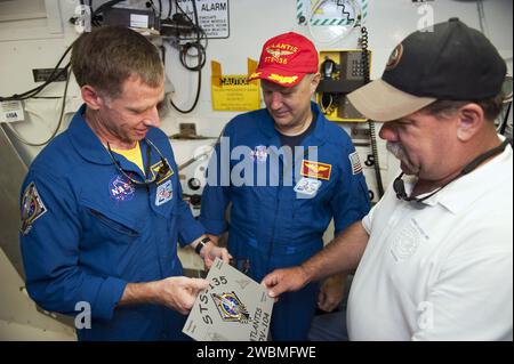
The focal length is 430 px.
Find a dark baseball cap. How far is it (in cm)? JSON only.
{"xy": [433, 72], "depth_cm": 76.5}
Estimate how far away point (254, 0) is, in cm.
149.4
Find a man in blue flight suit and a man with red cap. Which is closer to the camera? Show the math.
Man in blue flight suit: at (112, 202), depth ≈ 101.1 cm
Man with red cap: at (284, 180), depth ≈ 132.3 cm
Depths: 101.1 < 132.3
Answer: man in blue flight suit
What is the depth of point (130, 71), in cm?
95.0
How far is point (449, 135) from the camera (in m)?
0.788
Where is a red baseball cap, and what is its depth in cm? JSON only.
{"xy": [287, 59], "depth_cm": 124.7}
